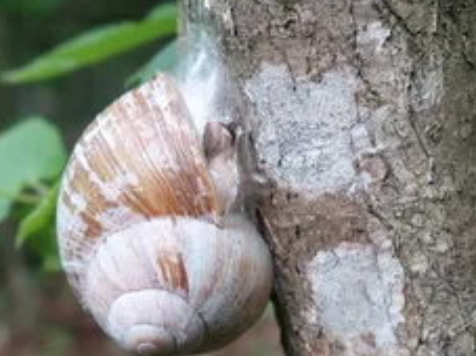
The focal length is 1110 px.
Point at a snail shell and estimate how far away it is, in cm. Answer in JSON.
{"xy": [162, 227], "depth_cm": 17.4}
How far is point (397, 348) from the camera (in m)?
0.157
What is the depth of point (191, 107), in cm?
17.6
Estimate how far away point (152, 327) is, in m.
0.169
